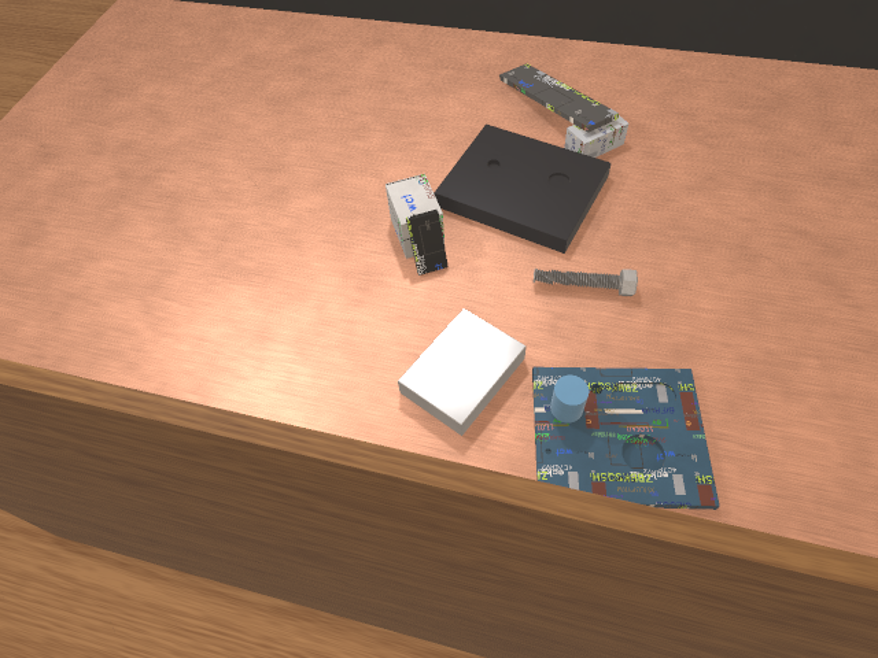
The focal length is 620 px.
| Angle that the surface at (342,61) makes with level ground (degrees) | 0 |
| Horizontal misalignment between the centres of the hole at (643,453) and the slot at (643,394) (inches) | 3 |
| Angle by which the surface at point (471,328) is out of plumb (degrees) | 90 |
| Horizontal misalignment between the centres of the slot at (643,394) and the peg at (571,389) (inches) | 4 |
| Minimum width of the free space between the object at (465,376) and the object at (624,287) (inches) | 4 |
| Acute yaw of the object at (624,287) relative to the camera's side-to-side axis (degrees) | 8 |
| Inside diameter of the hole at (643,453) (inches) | 2 |
